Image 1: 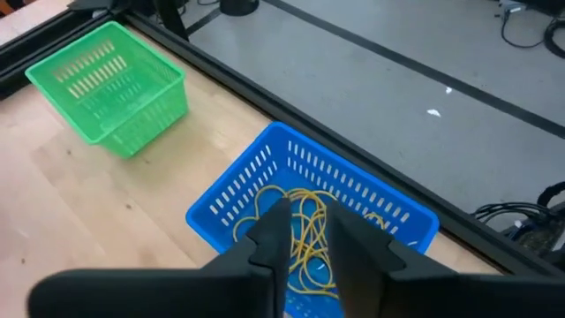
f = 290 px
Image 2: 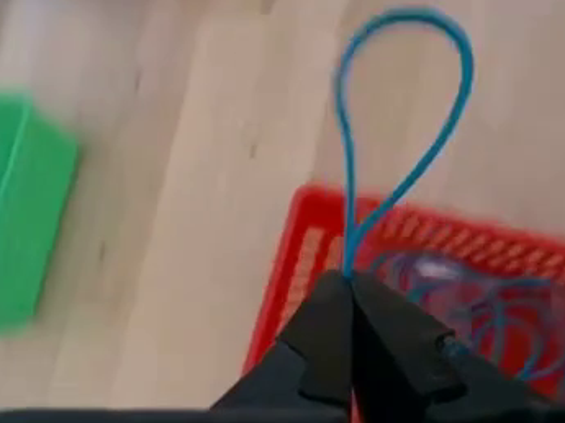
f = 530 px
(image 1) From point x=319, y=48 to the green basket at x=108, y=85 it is 1.44 m.
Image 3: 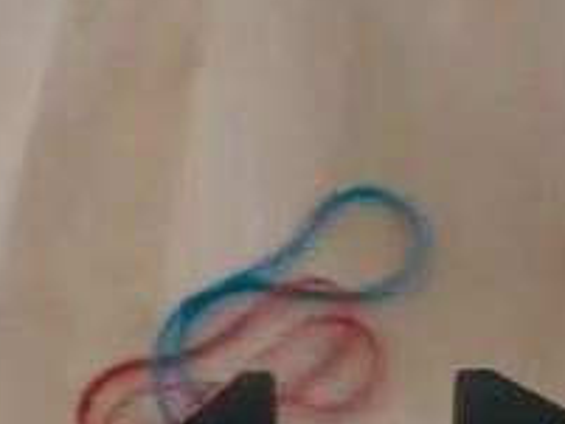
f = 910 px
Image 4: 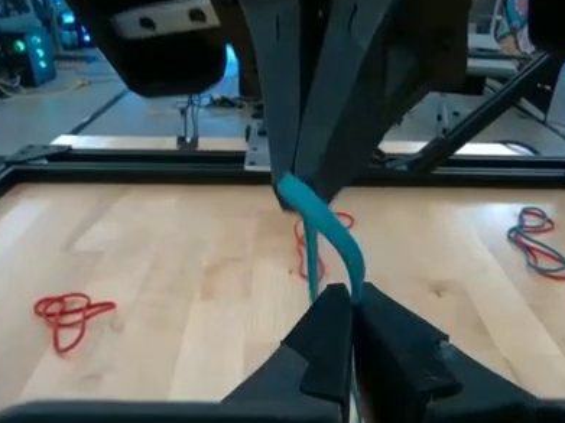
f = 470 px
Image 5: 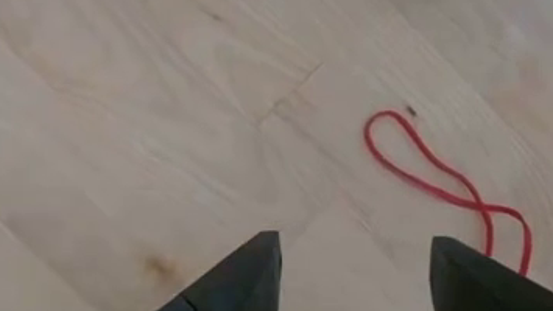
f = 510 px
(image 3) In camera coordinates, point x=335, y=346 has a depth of 0.23 m.
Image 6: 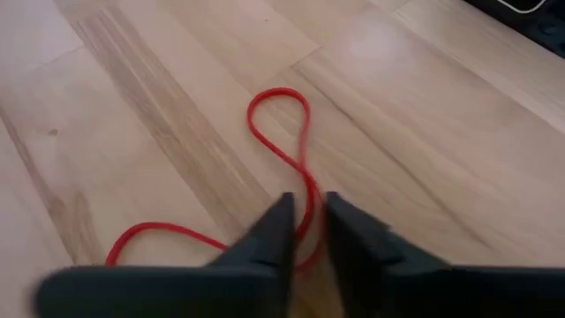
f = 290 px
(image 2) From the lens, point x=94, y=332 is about 0.32 m away.
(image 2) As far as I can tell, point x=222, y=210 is 0.30 m from the camera.
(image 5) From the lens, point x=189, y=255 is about 0.20 m away.
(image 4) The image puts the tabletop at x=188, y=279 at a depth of 0.41 m.
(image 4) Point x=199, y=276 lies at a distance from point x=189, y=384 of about 0.13 m.
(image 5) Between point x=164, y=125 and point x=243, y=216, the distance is 0.05 m.
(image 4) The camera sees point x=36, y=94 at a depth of 4.15 m.
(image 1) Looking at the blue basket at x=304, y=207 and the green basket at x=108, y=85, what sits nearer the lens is the blue basket.
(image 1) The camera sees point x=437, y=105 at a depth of 1.36 m.
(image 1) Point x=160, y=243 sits 0.26 m from the camera.
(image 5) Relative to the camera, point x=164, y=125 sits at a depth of 0.21 m.
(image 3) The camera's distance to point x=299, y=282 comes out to 0.24 m.
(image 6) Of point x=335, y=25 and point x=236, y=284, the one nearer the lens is point x=236, y=284.
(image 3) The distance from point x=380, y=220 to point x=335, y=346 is 0.04 m.
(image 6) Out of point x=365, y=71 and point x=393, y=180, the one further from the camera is point x=365, y=71.
